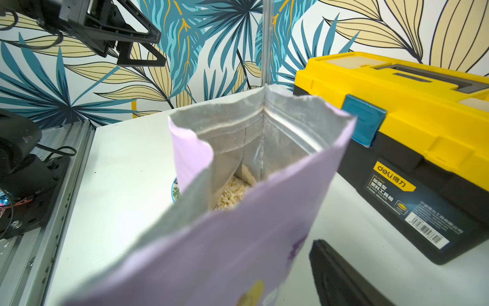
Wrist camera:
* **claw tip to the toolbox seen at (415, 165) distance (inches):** 10
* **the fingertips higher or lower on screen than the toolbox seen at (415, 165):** lower
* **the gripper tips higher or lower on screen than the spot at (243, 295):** higher
